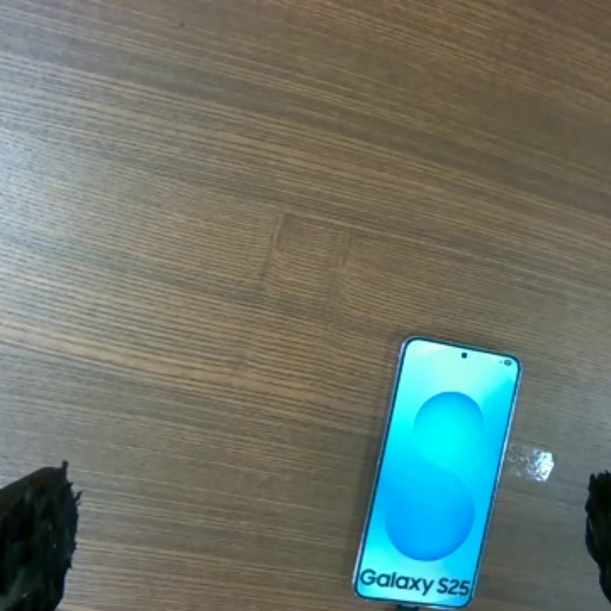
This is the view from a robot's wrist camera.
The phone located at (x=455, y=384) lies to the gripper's right.
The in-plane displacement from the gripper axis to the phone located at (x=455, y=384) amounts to 2.5 inches to the right and 3.9 inches down.
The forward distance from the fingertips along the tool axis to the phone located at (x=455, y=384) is 7.1 inches.
